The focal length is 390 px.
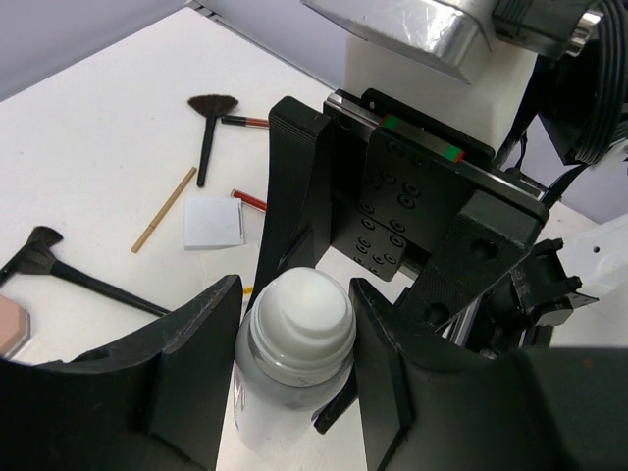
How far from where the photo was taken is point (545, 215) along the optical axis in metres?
0.11

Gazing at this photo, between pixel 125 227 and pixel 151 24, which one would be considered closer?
pixel 125 227

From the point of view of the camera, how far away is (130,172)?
52.4cm

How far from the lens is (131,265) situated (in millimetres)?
458

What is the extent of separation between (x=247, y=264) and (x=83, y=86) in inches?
15.49

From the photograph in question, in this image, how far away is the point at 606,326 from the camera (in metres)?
0.57

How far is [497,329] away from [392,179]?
45.2 cm

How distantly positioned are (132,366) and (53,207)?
50.7 cm

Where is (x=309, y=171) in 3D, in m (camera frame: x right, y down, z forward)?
(0.000, -0.025, 0.135)

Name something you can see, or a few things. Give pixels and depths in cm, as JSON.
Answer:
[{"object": "bottle", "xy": [295, 343], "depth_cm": 10.4}, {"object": "black fan brush", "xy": [208, 112], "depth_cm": 60.2}]

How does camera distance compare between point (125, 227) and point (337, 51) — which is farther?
point (337, 51)

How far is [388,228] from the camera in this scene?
0.534 ft

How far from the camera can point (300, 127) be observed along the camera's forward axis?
0.418 feet

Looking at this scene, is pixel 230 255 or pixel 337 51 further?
pixel 337 51

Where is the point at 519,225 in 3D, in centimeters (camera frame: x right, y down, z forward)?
(5.8, -0.5, 10.6)

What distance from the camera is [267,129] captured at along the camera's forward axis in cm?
62.1

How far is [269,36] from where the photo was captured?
772 mm

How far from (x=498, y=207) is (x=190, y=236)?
0.43 m
